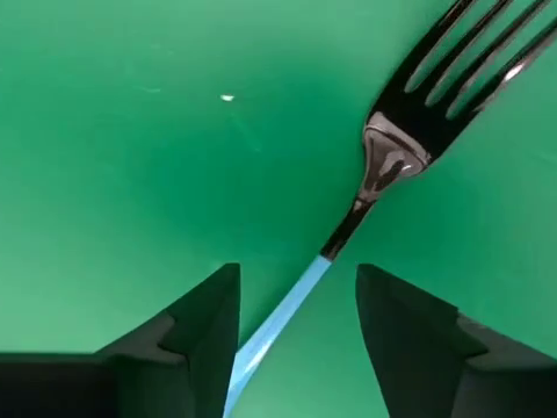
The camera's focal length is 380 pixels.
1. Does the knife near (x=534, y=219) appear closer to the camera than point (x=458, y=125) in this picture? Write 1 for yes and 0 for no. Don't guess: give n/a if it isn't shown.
n/a
